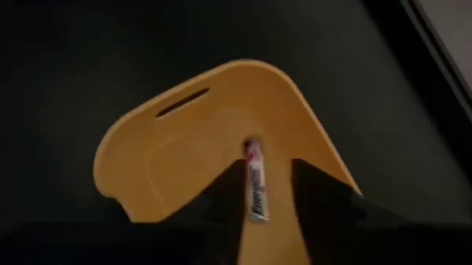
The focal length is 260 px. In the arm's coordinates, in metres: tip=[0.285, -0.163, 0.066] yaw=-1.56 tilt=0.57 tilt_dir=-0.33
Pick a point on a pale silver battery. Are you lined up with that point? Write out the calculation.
Pale silver battery: at (256, 188)
Spot straight below the gripper: (234, 168)
Error right in the image ≈ 0.014 m
Error up in the image ≈ -0.012 m
Image right, in the arm's axes = (cos(yaw), sin(yaw)) = (cos(-1.56), sin(-1.56)) = (0.011, -1.000)
Image up, in the arm's axes = (-sin(yaw), cos(yaw)) = (1.000, 0.011)
Move = error right × image right + error up × image up = 0.014 × (0.011, -1.000) + (-0.012) × (1.000, 0.011) = (-0.012, -0.014) m
Target = tip + move = (0.285, -0.163) + (-0.012, -0.014) = (0.273, -0.177) m
Distance to move = √((-0.012)² + (-0.014)²) = 0.018 m
Lined up (within 0.02 m)? 0.018 < 0.02, so yes
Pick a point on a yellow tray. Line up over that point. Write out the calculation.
Yellow tray: at (168, 154)
Spot straight below the gripper: (234, 168)
Error right in the image ≈ -0.045 m
Error up in the image ≈ 0.009 m
Image right, in the arm's axes = (cos(yaw), sin(yaw)) = (cos(-1.56), sin(-1.56)) = (0.011, -1.000)
Image up, in the arm's axes = (-sin(yaw), cos(yaw)) = (1.000, 0.011)
Move = error right × image right + error up × image up = -0.045 × (0.011, -1.000) + 0.009 × (1.000, 0.011) = (0.009, 0.045) m
Target = tip + move = (0.285, -0.163) + (0.009, 0.045) = (0.294, -0.118) m
Distance to move = √(0.009² + 0.045²) = 0.046 m
Lined up before moving (within 0.02 m)? 0.046 ≥ 0.02, so no
